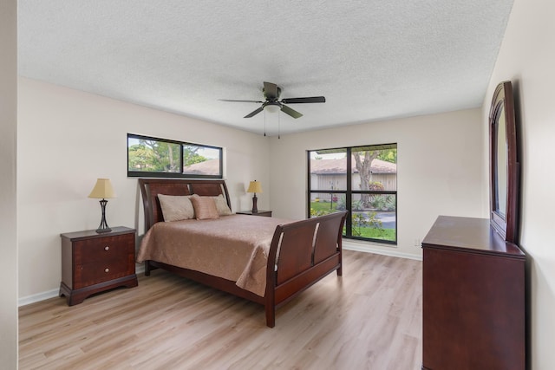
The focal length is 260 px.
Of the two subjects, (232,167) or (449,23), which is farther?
(232,167)

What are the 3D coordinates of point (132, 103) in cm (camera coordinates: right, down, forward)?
(-204, -115, 372)

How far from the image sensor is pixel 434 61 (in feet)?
8.02

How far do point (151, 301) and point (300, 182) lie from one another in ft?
12.0

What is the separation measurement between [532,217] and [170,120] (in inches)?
170

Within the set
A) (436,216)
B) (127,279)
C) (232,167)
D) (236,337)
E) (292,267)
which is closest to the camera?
(236,337)

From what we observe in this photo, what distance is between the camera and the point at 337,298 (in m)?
2.94

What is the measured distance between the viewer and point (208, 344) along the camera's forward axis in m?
2.12

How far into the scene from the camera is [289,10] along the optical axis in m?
1.74

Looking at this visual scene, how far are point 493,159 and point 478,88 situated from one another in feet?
4.66

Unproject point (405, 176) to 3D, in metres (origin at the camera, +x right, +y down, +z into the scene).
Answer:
(2.18, -0.15, 4.50)

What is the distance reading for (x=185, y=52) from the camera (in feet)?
7.52

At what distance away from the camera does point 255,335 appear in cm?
224

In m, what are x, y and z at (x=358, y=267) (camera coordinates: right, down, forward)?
(1.23, 1.25, 4.02)

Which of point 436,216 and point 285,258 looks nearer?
point 285,258

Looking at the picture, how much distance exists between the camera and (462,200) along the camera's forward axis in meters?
3.97

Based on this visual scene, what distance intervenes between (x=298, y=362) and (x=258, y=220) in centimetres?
213

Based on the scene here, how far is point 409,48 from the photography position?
2.20 m

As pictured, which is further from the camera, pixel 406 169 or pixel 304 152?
pixel 304 152

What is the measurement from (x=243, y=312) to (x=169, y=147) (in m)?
2.89

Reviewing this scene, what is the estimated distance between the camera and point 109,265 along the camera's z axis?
3062mm

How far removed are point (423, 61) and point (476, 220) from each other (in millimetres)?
1644

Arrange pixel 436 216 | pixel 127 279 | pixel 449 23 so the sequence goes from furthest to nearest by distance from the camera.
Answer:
pixel 436 216 → pixel 127 279 → pixel 449 23
